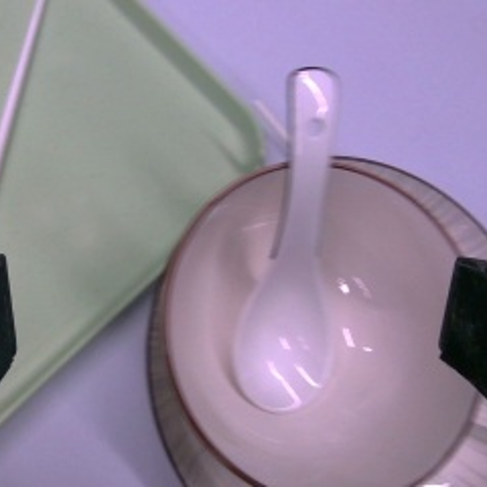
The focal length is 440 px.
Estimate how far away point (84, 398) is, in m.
0.200
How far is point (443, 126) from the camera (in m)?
0.255
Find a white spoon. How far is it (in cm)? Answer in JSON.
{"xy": [283, 350], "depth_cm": 18.6}
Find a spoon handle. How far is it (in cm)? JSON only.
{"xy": [313, 86], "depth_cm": 15.0}
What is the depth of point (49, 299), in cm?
20.5
